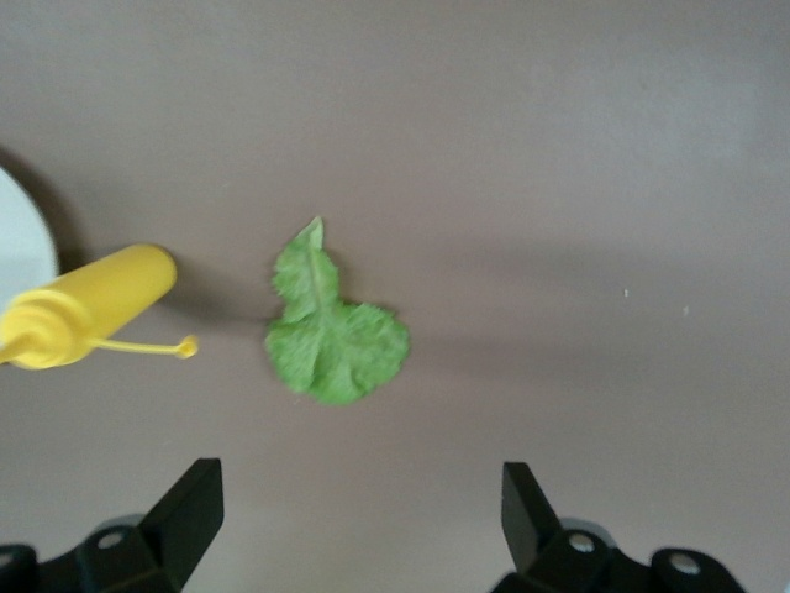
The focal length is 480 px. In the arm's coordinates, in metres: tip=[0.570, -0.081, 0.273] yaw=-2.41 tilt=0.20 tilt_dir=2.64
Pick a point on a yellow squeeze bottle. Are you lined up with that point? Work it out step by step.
Yellow squeeze bottle: pixel (56, 321)
Going straight down, the gripper lands at: (360, 275)
Offset right in the image ~ -0.169 m
Offset up in the image ~ 0.017 m (measured parallel to the ground, though from here the point appears below the landing spot)
Image right, in the arm's axes = (cos(yaw), sin(yaw)) = (cos(-2.41), sin(-2.41)) = (-0.744, -0.668)
Image up, in the arm's axes = (-sin(yaw), cos(yaw)) = (0.668, -0.744)
Move = offset right * image right + offset up * image up = -0.169 * (-0.744, -0.668) + 0.017 * (0.668, -0.744) = (0.137, 0.100) m
Target = tip + move = (0.570, -0.081) + (0.137, 0.100) = (0.707, 0.019) m
Distance to move = sqrt(0.137**2 + 0.100**2) = 0.170 m
Lined up (within 0.02 m)? 0.170 >= 0.02, so no
